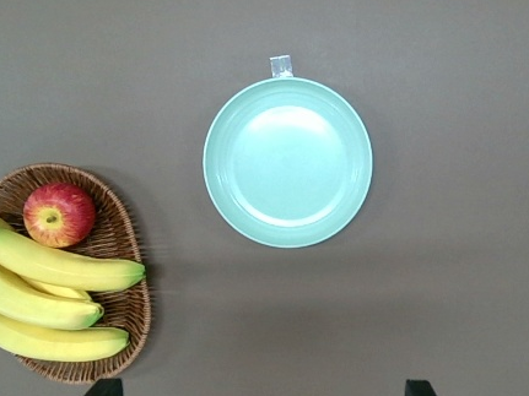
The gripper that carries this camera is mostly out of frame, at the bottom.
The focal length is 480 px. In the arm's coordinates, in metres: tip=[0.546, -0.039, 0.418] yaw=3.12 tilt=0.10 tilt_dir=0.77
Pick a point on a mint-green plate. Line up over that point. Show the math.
Mint-green plate: pixel (287, 161)
Going straight down, the gripper lands at: (310, 207)
Gap right in the image ≈ -0.027 m
Gap up in the image ≈ 0.056 m
Image right, in the arm's axes = (cos(yaw), sin(yaw)) = (cos(3.12), sin(3.12)) = (-1.000, 0.022)
Image up, in the arm's axes = (-sin(yaw), cos(yaw)) = (-0.022, -1.000)
Move = gap right * image right + gap up * image up = -0.027 * (-1.000, 0.022) + 0.056 * (-0.022, -1.000) = (0.026, -0.057) m
Target = tip + move = (0.546, -0.039) + (0.026, -0.057) = (0.572, -0.096) m
Distance to move = sqrt(0.026^2 + (-0.057)^2) = 0.063 m
Lined up to begin with (within 0.02 m)? 0.063 >= 0.02, so no
